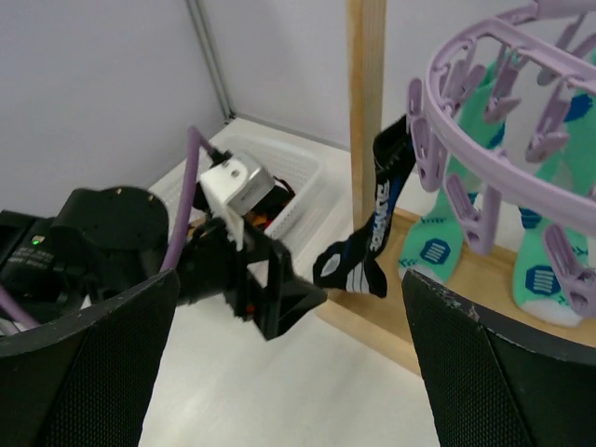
The off-center distance of the black sock from the gripper centerline is 7.5 cm to the right.
The Euclidean distance from the gripper fingertips to the clip at (479,223) is 14.3 cm.
The black sock lies at roughly 50.6 cm from the camera.
